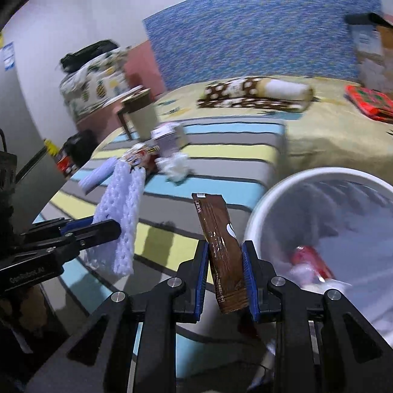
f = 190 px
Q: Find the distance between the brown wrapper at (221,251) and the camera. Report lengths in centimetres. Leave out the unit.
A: 11.6
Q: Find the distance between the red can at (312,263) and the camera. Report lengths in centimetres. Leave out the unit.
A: 27.2
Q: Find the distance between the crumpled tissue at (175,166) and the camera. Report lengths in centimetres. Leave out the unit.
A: 27.9
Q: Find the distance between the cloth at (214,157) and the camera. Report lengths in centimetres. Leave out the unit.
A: 32.6
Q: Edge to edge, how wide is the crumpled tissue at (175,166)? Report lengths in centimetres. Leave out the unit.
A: 4.5
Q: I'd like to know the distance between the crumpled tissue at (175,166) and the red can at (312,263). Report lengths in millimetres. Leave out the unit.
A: 271
